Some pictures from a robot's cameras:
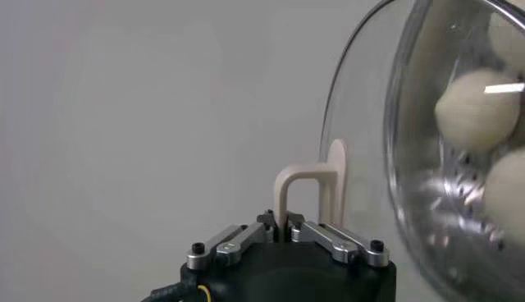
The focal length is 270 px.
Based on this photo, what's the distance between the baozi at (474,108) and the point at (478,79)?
3.1 centimeters
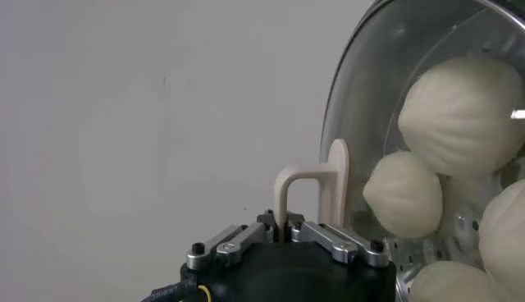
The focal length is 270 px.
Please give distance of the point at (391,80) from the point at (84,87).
48.6 centimeters
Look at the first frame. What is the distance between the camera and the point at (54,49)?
53.0 centimeters
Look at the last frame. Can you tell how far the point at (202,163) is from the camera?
47.8 centimeters
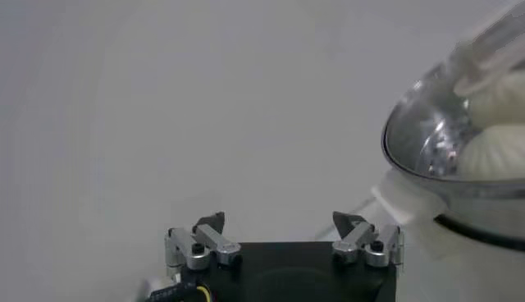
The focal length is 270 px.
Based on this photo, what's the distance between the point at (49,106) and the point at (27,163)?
13.8 centimeters
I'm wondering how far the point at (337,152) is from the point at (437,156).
24.7 centimeters
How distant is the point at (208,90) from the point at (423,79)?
37.3 centimeters
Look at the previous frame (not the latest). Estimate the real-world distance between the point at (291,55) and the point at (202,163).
24.5 centimeters
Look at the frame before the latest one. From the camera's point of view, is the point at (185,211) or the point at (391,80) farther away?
the point at (185,211)
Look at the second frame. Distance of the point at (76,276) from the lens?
48.6 centimeters
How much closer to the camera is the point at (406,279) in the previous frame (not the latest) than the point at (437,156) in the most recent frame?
7.6 centimeters
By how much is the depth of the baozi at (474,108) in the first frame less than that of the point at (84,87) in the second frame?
22.2 centimeters
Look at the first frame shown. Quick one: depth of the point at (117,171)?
54.1 centimeters
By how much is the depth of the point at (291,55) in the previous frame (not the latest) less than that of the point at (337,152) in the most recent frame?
11.4 centimeters
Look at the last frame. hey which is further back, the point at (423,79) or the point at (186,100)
the point at (186,100)
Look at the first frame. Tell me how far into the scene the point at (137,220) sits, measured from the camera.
54.2 centimeters
